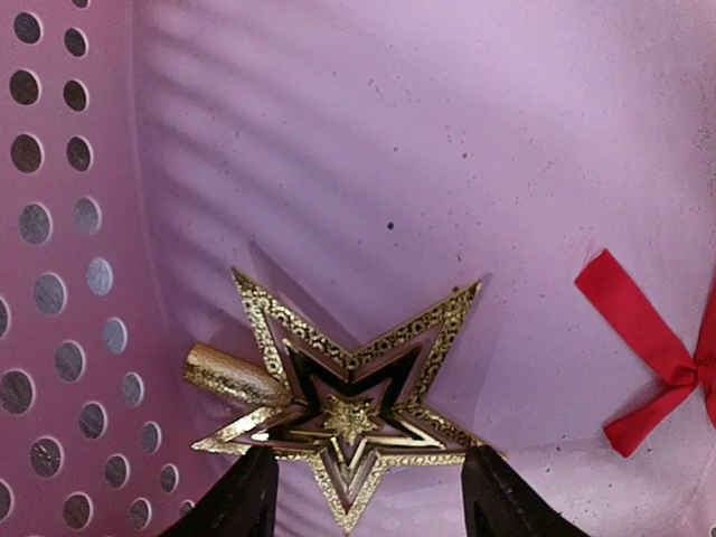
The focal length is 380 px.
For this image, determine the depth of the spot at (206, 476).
4.0 inches
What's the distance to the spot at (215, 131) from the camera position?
3.4 inches
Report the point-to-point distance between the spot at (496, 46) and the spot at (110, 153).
3.9 inches
